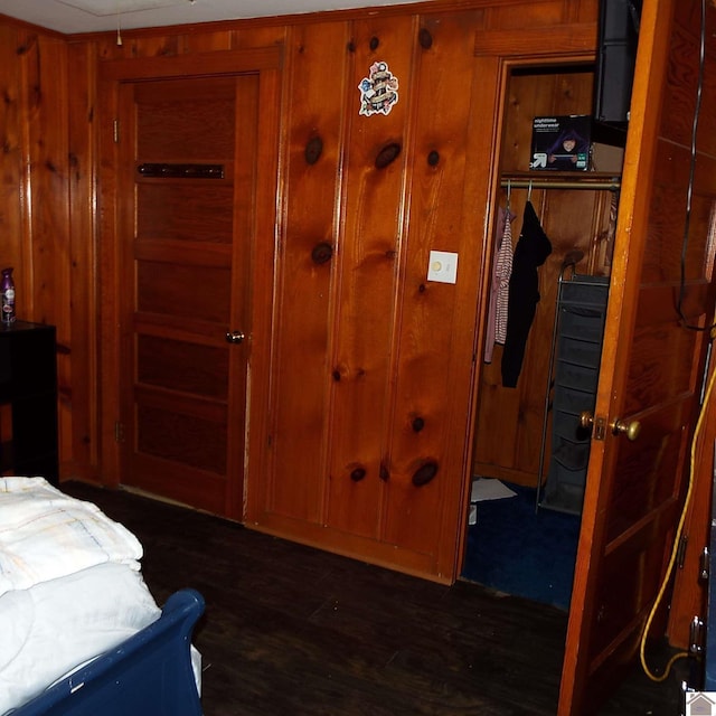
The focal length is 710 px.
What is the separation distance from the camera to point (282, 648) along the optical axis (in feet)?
7.95

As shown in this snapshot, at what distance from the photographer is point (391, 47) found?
2779mm

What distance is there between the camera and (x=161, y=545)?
3.12 meters

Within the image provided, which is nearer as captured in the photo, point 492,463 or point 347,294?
point 347,294

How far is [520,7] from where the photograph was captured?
2.55 m

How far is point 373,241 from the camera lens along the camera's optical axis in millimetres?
2918

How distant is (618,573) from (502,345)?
2132mm

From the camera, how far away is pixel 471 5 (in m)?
2.60

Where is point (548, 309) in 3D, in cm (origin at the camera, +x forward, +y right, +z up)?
(400, 107, 27)

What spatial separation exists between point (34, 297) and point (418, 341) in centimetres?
201

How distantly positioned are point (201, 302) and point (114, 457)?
1.01m

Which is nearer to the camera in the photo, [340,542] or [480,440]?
[340,542]

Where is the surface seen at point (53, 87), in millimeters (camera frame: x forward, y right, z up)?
(3496, -1500, 1329)

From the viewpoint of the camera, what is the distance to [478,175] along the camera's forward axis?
2686 mm

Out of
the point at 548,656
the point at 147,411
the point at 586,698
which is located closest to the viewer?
the point at 586,698

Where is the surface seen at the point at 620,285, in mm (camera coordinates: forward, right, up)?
(1721, 635, 175)

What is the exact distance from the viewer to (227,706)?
2.13 metres

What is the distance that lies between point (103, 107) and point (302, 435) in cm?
188

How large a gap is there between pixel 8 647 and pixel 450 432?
1.90m

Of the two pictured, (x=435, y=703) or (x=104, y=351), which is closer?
(x=435, y=703)

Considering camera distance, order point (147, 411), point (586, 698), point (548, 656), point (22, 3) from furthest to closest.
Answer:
point (147, 411) → point (22, 3) → point (548, 656) → point (586, 698)

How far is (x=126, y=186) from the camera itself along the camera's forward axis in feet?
11.5

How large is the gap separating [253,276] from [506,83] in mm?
1334
